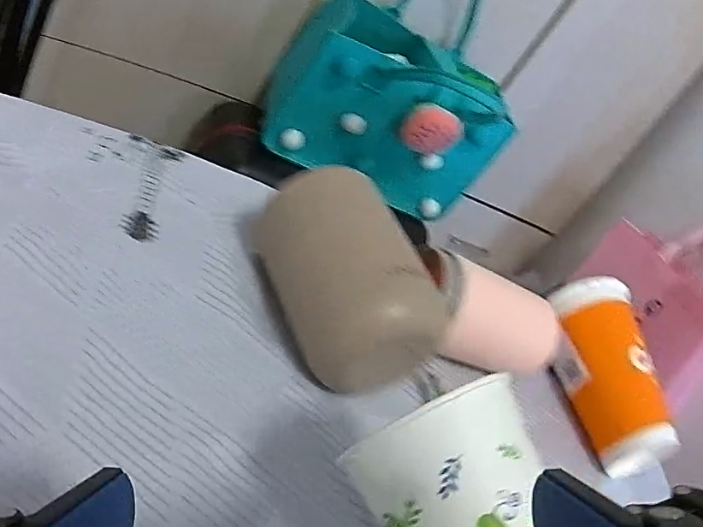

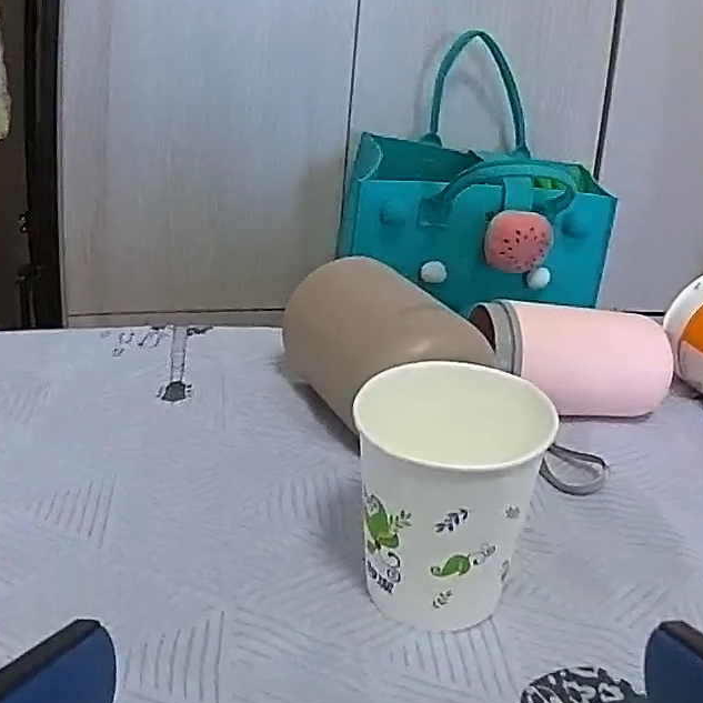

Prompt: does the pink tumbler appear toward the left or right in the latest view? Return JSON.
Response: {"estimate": "right"}

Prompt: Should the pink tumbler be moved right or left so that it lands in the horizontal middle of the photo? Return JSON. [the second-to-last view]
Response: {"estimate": "left"}

